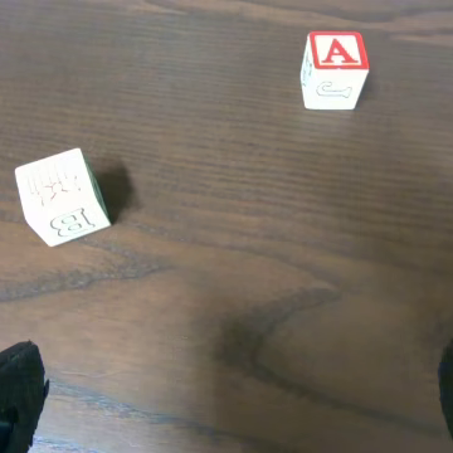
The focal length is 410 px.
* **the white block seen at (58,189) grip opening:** 0.033 meters.
